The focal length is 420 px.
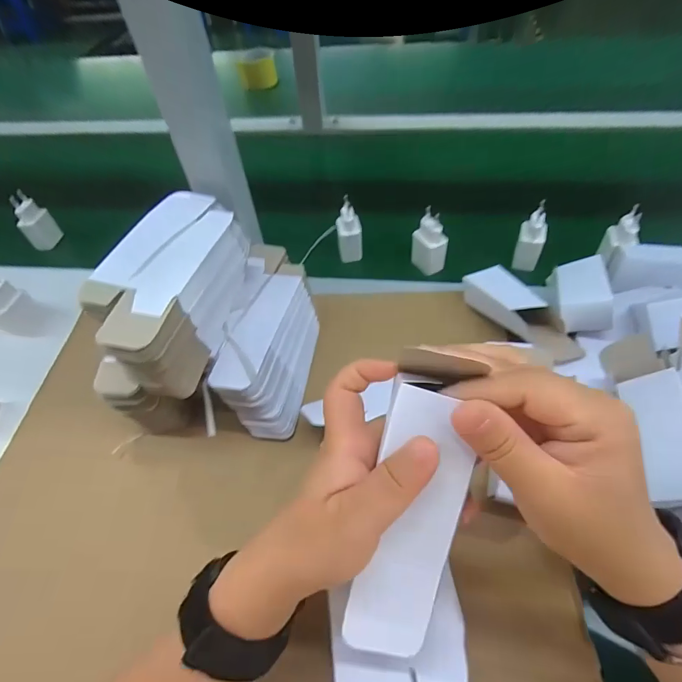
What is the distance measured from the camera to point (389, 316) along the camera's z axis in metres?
0.50

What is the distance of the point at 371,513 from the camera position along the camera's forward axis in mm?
180

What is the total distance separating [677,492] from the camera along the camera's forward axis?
0.29 m

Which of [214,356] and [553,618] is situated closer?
[553,618]

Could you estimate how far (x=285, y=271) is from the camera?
1.380ft

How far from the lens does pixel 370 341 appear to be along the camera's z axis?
499mm

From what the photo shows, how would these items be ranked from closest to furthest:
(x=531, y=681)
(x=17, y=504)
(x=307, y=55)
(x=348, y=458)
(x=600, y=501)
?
(x=600, y=501)
(x=348, y=458)
(x=531, y=681)
(x=17, y=504)
(x=307, y=55)

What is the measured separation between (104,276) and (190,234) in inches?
2.81

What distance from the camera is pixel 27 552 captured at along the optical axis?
0.42m

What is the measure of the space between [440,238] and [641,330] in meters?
0.22

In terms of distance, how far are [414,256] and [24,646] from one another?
594mm

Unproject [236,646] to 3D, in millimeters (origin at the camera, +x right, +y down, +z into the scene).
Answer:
(-52, 152, 208)

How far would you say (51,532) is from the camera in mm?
452

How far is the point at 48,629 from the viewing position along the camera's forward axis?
1.460 feet

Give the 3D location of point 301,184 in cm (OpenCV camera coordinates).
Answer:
(-7.7, -30.5, 81.4)

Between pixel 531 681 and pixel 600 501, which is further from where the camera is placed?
pixel 531 681

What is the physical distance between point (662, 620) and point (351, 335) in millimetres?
363

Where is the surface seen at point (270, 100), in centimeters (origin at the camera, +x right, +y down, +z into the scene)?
(-16.0, -54.6, 95.0)

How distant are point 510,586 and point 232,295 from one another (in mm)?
313

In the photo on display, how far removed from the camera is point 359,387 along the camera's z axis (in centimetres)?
22.0

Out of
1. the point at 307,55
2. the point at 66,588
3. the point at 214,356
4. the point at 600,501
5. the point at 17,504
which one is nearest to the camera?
the point at 600,501

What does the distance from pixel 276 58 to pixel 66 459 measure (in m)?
0.89

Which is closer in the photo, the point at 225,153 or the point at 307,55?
the point at 225,153
